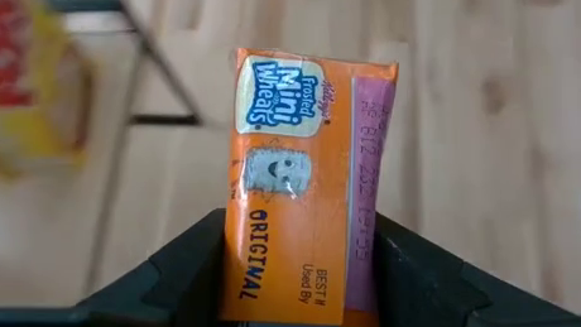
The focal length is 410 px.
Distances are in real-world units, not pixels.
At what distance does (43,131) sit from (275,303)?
168 millimetres

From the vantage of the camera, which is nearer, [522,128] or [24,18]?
[24,18]

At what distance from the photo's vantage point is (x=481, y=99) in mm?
384

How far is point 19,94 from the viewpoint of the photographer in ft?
0.576

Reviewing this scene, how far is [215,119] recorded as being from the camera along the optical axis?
1.299 ft

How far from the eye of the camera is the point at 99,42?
255mm

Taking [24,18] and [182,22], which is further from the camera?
[182,22]

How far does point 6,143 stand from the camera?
18.1 cm

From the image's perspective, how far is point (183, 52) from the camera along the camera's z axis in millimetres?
422

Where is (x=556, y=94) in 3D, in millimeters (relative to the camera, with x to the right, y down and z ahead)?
(237, -62, 380)

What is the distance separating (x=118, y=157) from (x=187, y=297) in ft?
0.638

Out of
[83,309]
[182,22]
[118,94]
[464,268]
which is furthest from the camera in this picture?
[182,22]

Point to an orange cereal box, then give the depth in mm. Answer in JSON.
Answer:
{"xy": [308, 193], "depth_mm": 89}

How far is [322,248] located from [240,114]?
0.036 meters

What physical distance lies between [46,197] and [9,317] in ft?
0.734

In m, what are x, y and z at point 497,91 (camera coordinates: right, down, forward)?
(0.187, -0.066, 0.385)

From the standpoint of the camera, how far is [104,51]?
25.2cm

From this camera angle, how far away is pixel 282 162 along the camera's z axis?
91 mm
